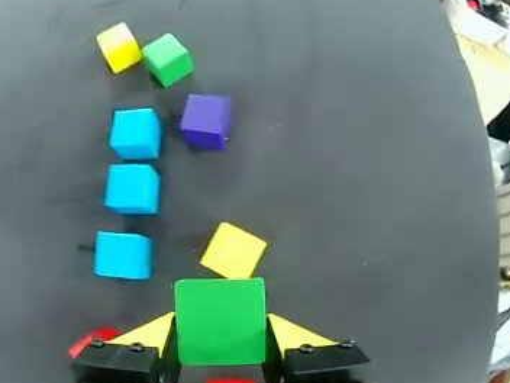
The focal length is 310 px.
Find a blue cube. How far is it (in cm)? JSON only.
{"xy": [123, 256], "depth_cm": 19.4}
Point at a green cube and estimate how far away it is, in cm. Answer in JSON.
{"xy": [220, 315], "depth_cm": 9.9}
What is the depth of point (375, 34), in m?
0.26
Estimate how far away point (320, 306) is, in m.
0.21
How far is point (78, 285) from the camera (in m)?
0.22
